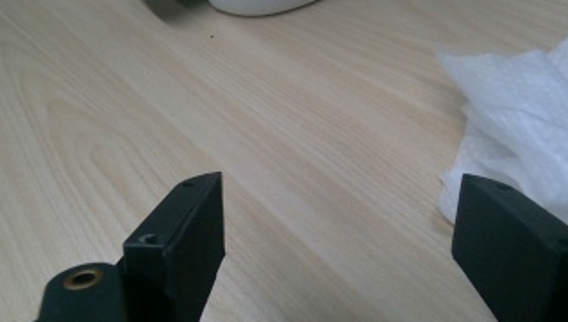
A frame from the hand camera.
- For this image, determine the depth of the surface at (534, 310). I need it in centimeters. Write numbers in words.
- Six centimetres
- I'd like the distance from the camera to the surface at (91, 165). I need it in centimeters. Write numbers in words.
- Nineteen centimetres
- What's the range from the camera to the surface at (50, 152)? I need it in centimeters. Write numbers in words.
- Twenty centimetres
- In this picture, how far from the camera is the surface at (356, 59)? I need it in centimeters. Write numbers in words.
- Twenty centimetres
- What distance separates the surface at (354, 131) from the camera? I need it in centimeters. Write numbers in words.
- Seventeen centimetres
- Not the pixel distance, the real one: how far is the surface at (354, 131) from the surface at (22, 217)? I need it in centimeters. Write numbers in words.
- Fifteen centimetres
